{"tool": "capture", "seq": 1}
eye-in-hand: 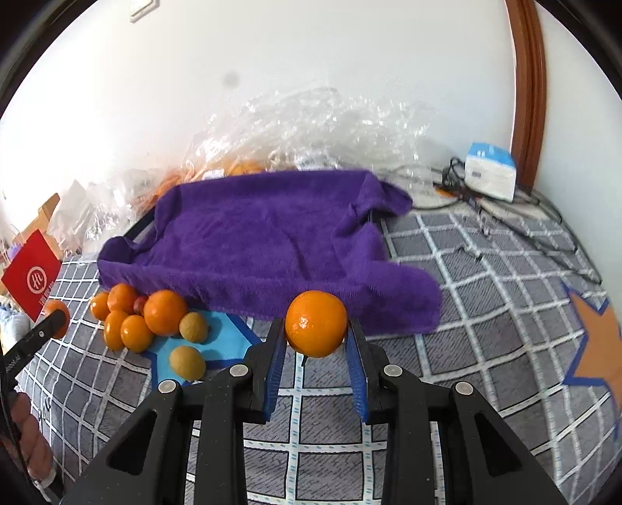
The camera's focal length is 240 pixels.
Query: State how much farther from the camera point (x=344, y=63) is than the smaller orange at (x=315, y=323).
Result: Point (x=344, y=63) sits 0.214 m further back.
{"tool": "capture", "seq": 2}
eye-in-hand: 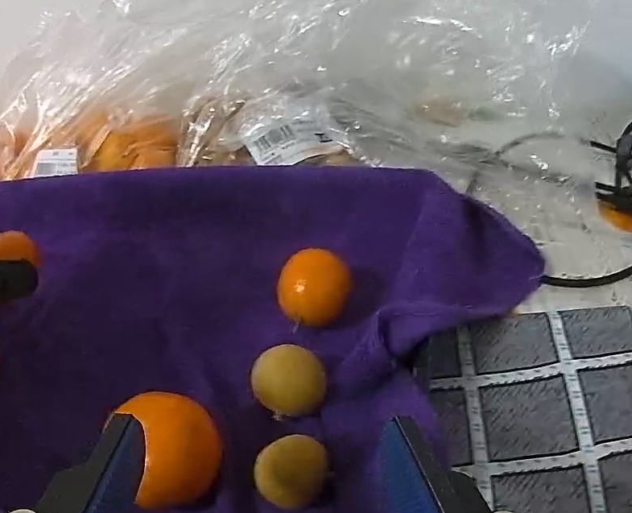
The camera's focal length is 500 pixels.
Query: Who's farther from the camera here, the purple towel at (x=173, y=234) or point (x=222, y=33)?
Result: Point (x=222, y=33) sits farther back.
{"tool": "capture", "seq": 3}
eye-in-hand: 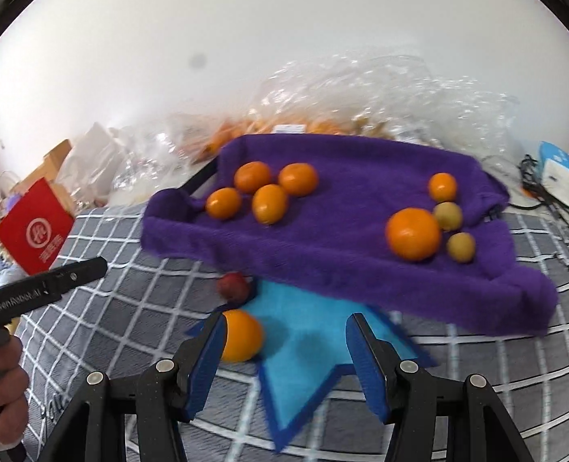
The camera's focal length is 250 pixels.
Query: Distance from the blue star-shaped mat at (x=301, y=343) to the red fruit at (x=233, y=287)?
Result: ~0.062 m
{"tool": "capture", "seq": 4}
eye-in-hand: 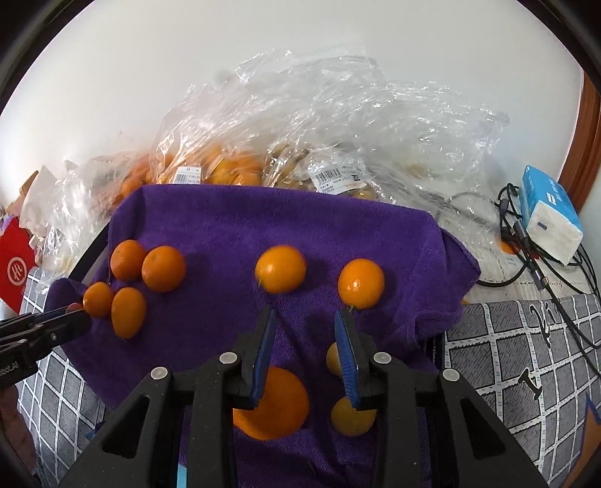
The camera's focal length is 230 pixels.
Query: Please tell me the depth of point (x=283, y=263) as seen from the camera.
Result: Point (x=283, y=263) sits about 0.149 m away.
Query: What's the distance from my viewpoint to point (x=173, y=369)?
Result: I'd say 0.127 m.
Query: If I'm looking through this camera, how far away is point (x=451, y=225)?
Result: Looks like 0.196 m.
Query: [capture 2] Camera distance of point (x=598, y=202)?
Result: It's 0.260 m away.
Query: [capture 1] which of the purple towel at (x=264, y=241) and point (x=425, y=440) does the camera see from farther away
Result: I think the purple towel at (x=264, y=241).
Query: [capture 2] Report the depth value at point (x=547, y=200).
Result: Roughly 0.262 m from the viewpoint.
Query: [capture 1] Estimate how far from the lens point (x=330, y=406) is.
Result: I'd estimate 0.129 m.
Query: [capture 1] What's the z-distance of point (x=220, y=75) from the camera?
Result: Roughly 0.333 m.
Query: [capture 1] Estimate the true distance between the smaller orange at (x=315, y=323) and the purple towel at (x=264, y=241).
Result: The distance is about 0.167 m.
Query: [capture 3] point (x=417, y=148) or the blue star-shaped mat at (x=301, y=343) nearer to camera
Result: I'd say the blue star-shaped mat at (x=301, y=343).
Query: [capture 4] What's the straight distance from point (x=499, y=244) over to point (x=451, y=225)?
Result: 0.067 m
